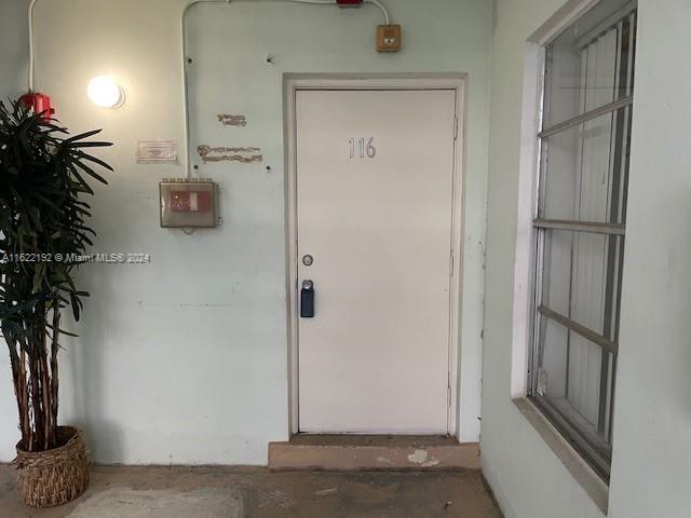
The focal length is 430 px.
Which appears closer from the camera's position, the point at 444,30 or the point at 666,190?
the point at 666,190

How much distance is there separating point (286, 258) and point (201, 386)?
804 millimetres

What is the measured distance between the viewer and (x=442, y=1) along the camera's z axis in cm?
208

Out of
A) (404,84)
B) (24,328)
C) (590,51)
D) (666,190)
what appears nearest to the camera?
(666,190)

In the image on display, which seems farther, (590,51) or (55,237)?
(55,237)

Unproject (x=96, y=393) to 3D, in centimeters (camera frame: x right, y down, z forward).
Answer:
(-129, 70, 225)

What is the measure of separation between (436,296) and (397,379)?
0.50m

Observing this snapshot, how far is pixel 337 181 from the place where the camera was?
2238 millimetres

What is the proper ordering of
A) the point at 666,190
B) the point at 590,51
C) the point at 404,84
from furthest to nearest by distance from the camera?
the point at 404,84, the point at 590,51, the point at 666,190

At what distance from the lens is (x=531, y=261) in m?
1.78

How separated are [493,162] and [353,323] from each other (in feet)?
3.50

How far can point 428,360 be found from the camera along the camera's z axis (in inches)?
91.5

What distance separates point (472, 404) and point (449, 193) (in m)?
1.10

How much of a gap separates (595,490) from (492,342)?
2.88 ft

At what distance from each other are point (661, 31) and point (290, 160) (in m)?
1.59

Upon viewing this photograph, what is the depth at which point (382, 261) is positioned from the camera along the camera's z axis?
2.27 meters

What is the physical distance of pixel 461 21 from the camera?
6.85 ft

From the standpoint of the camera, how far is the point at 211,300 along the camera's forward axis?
7.26 ft

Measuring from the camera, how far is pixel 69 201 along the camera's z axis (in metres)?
1.91

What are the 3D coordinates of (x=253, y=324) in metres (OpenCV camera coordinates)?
(-0.47, 0.33, 2.22)

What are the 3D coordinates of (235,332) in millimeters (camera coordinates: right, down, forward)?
(-562, 379, 2227)

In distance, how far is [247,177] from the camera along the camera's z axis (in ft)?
7.07
